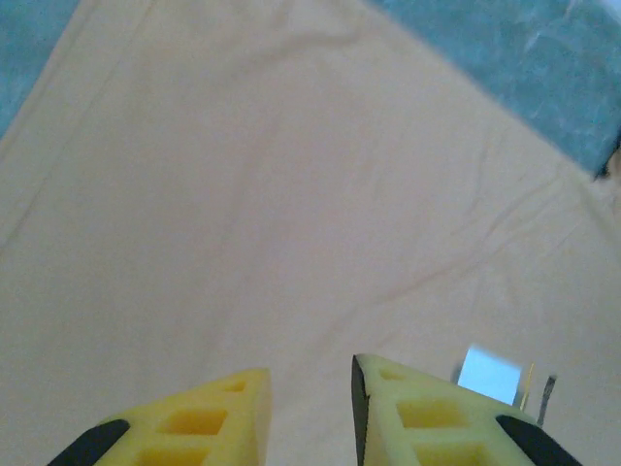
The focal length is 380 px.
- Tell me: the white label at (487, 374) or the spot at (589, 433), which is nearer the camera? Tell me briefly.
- The white label at (487, 374) is closest.
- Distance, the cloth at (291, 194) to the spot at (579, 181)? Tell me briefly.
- Roughly 27.2 centimeters in a straight line.
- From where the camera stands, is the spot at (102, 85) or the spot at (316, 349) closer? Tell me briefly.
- The spot at (102, 85) is closest.
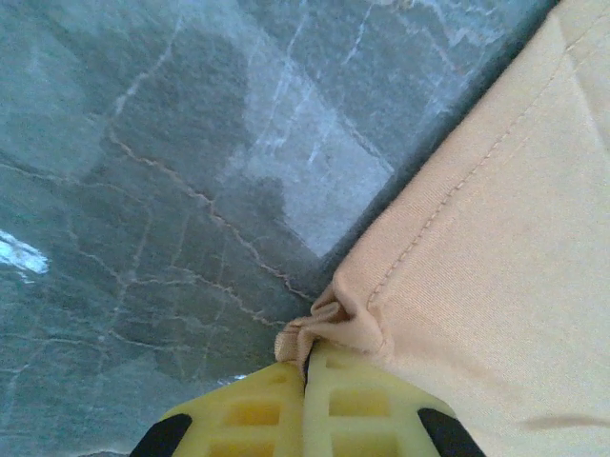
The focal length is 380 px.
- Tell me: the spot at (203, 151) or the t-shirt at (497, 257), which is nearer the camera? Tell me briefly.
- The spot at (203, 151) is closest.
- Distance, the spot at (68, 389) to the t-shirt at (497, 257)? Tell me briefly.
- Roughly 11.6 centimeters in a straight line.
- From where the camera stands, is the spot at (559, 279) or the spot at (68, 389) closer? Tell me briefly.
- The spot at (68, 389) is closest.
